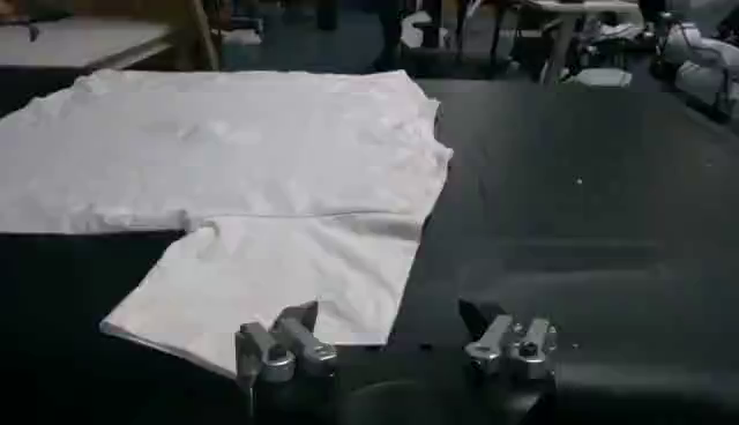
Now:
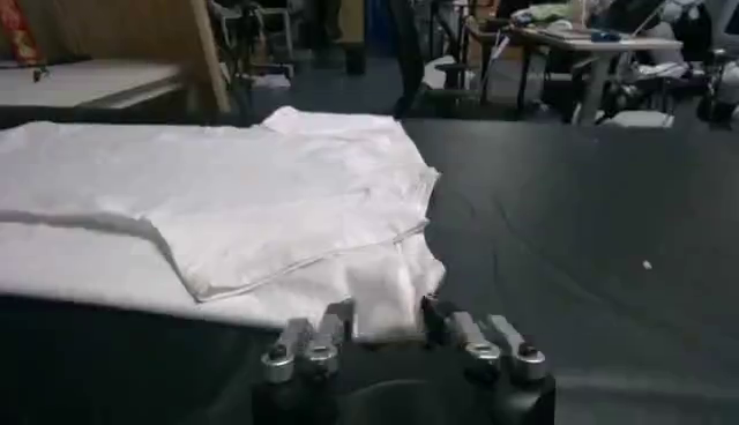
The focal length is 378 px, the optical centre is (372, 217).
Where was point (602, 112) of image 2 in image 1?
[567, 70]
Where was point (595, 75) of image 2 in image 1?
[561, 35]
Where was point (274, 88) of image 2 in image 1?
[244, 44]
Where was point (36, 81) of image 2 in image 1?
[33, 40]
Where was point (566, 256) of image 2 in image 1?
[532, 179]
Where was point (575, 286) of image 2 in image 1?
[538, 196]
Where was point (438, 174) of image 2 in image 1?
[437, 125]
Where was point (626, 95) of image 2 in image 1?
[589, 54]
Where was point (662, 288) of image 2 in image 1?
[592, 196]
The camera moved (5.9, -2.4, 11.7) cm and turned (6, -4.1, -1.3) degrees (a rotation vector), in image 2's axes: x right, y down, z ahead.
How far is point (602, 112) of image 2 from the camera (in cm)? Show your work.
Match in image 1: (567, 70)
Lens distortion: small
Corrected for the turn = (567, 70) rotated by (-6, 4.1, 1.3) degrees = (598, 114)
Disparity in x = 598 − 602 = -4 px, too small to triangulate
Estimated depth ≈ 160.6 cm
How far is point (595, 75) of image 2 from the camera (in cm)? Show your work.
Match in image 1: (561, 35)
Lens distortion: small
Corrected for the turn = (561, 35) rotated by (-6, 4.1, 1.3) degrees = (591, 80)
Disparity in y = 80 − 75 = 5 px, too small to triangulate
Estimated depth ≈ 139.3 cm
